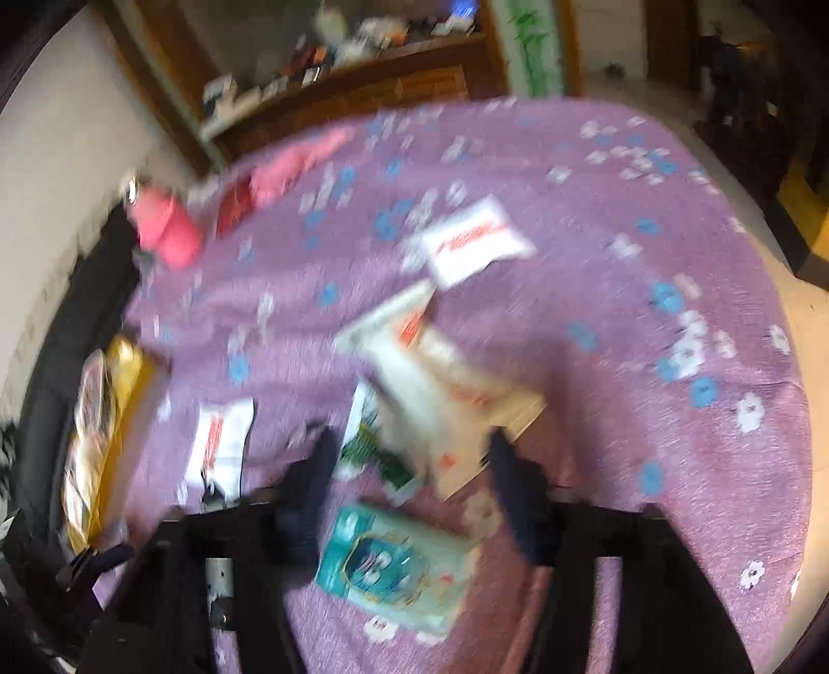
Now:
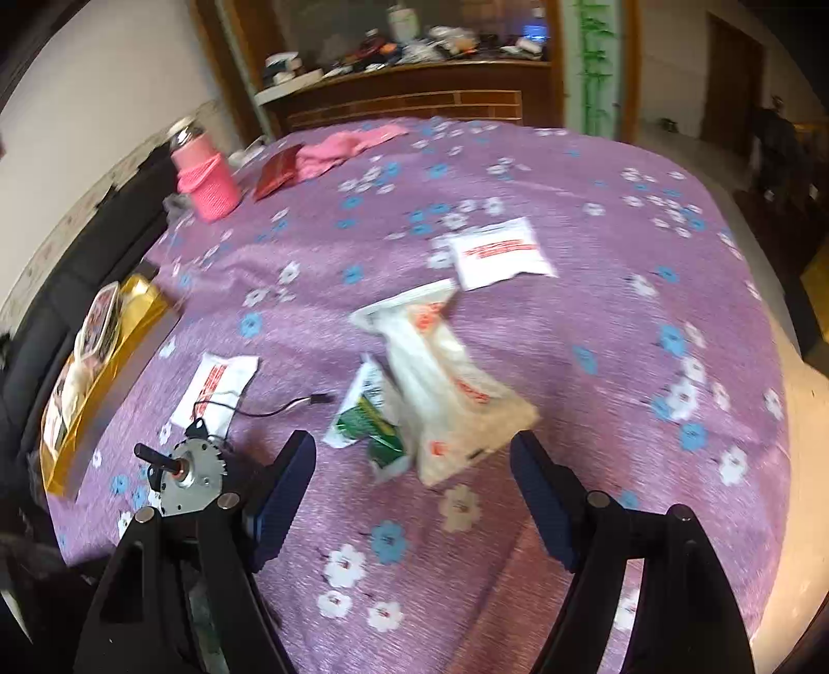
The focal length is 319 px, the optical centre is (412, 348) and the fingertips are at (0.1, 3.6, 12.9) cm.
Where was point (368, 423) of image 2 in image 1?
[372, 449]
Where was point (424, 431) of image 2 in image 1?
[429, 446]
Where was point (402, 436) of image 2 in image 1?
[409, 455]
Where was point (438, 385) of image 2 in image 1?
[435, 398]
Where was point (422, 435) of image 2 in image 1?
[428, 451]
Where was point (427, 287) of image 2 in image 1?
[405, 293]
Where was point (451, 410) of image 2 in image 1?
[453, 420]
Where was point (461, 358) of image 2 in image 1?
[453, 362]
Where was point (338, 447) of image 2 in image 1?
[348, 479]
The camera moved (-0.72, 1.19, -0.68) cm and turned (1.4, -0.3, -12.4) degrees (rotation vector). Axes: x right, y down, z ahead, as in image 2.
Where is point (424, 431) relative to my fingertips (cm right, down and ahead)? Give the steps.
In image 1: (429, 446)
Lens distortion: too large to triangulate
Depth by eye ~ 17.0 cm
Right of the camera = (x - centre x) * depth / focal length = (424 - 412) * 17.0 / 319 = 0.6 cm
Down from the camera = (y - centre y) * depth / focal length = (431 - 348) * 17.0 / 319 = 4.4 cm
From the fingertips = (right, down, depth) - fingertips = (0.6, 4.4, 17.0) - (0.1, 3.6, 12.9) = (0.5, 0.8, 4.1) cm
Between the fingers? no
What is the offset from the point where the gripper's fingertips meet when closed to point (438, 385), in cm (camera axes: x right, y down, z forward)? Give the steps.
In image 1: (435, 398)
Lens distortion: small
Without the rotation = (435, 398) rotated by (-1.4, 0.3, 12.4) degrees = (425, 410)
Disparity in y = 410 - 385 = 25 px
Pixels from centre = 410 - 348 = 62 px
Depth = (focal length * move down - pixels from centre * move ahead) / disparity = (319 * 1.19 - 62 * (-0.68)) / 25 = (379.61 - (-42.16)) / 25 = 421.77 / 25 = 16.9 cm
Right of the camera = (x - centre x) * depth / focal length = (438 - 412) * 16.9 / 319 = 1.4 cm
Down from the camera = (y - centre y) * depth / focal length = (385 - 348) * 16.9 / 319 = 2.0 cm
From the fingertips = (right, down, depth) - fingertips = (1.4, 2.0, 16.9) - (0.1, 3.6, 12.9) = (1.3, -1.6, 4.0) cm
Between the fingers? no
